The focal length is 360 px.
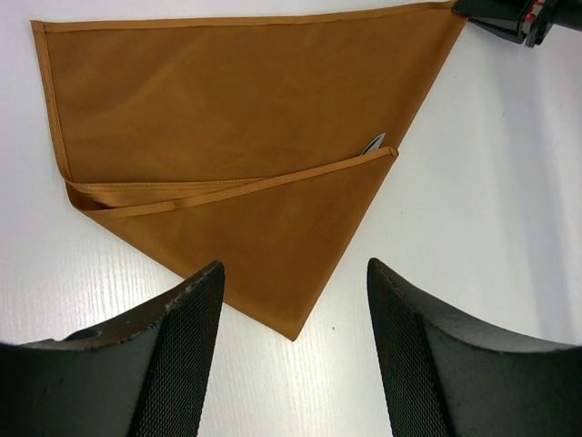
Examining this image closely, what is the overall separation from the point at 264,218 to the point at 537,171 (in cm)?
37.2

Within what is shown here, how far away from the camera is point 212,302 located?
0.424 ft

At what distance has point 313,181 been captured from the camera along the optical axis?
36.7 centimetres

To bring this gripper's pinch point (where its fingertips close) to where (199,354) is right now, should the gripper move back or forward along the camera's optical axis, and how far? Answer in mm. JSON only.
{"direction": "back", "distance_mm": 36}

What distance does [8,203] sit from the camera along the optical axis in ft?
0.94

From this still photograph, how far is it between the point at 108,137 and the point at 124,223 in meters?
0.08

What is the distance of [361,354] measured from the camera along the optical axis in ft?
1.23

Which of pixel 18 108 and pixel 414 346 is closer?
pixel 414 346

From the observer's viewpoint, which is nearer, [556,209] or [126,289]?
[126,289]

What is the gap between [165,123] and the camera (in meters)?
0.33

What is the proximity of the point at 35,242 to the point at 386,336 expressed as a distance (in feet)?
0.99

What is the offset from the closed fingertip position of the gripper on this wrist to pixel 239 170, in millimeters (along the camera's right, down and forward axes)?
(-53, -66, 196)

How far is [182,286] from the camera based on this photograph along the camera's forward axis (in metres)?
0.11

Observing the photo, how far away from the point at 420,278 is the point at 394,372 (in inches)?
12.36

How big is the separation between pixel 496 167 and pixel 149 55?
1.348 ft

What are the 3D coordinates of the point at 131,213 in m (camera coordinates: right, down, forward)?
(-0.144, -0.006, 0.310)

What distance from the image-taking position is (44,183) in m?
0.30

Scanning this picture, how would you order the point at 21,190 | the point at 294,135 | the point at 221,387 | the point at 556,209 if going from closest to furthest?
the point at 21,190 → the point at 221,387 → the point at 294,135 → the point at 556,209

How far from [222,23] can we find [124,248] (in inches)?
9.24

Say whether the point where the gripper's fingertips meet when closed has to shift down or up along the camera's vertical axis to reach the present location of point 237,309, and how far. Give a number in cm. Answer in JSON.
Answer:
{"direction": "down", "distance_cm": 6.6}

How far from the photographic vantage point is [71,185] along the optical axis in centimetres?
29.7

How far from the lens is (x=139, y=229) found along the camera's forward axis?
1.028 feet

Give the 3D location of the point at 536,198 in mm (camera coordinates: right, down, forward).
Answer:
(313, -28, 460)

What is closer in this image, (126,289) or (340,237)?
(126,289)

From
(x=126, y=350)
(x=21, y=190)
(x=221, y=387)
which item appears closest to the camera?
(x=126, y=350)

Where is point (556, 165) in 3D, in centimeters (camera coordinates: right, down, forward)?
(35.0, -7.4, 47.4)

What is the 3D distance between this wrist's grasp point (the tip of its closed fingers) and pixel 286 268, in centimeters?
20.3
